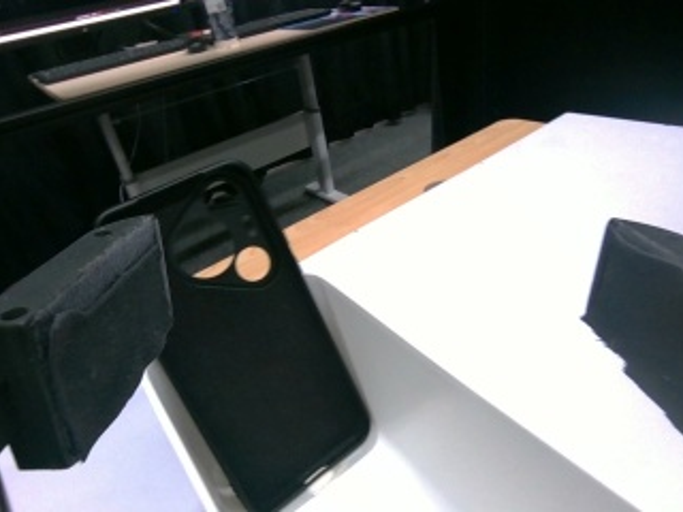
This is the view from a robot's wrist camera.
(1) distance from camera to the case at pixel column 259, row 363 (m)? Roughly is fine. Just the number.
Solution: 0.23
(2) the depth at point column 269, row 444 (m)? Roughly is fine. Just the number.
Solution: 0.23
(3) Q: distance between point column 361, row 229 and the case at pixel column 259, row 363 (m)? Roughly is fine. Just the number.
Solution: 0.26
